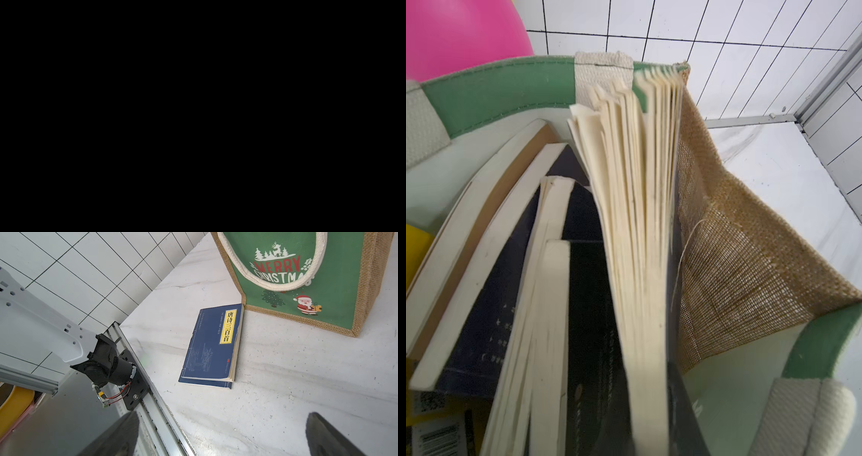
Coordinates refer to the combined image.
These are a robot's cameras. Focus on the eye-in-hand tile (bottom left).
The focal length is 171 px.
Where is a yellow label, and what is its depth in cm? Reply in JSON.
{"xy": [228, 326], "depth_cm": 41.3}
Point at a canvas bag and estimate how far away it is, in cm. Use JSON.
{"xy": [327, 236], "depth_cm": 21.7}
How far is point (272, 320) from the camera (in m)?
0.402
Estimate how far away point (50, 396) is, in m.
0.608
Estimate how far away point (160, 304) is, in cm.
63.1
